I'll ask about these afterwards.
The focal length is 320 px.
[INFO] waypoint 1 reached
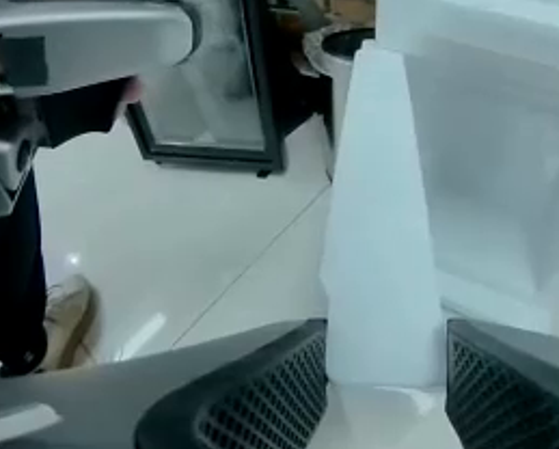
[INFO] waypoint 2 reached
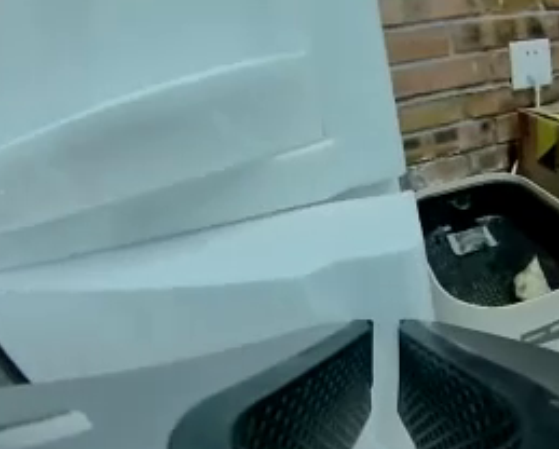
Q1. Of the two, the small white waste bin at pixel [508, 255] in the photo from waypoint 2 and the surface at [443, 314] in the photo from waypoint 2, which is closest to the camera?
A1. the surface at [443, 314] in the photo from waypoint 2

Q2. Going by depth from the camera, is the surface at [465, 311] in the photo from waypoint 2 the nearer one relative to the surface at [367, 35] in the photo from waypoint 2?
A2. no

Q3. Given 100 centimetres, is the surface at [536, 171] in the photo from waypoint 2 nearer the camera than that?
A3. yes

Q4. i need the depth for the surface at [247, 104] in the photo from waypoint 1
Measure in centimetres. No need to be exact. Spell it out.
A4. sixty-seven centimetres

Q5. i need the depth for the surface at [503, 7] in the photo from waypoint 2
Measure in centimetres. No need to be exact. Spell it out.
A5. thirty-eight centimetres

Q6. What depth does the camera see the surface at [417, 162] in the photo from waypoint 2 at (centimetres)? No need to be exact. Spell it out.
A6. fifty-three centimetres

